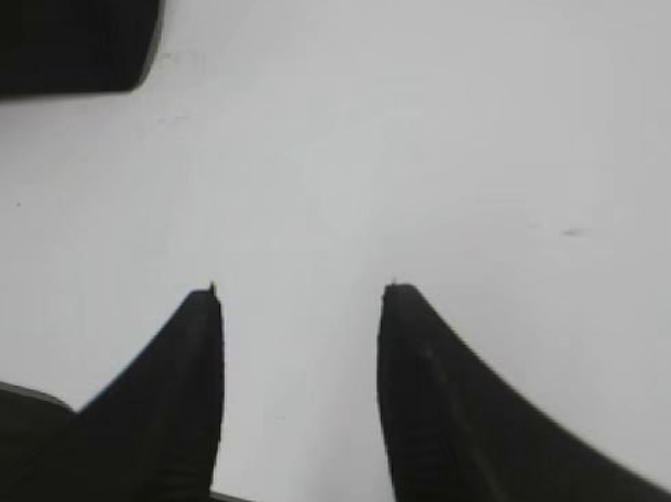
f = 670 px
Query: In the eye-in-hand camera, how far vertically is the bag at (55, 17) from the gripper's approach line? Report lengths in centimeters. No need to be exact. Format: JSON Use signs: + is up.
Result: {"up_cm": 1}
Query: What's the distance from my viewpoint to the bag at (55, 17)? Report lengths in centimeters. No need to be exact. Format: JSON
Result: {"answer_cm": 39}
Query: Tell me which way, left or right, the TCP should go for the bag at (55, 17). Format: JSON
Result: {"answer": "left"}
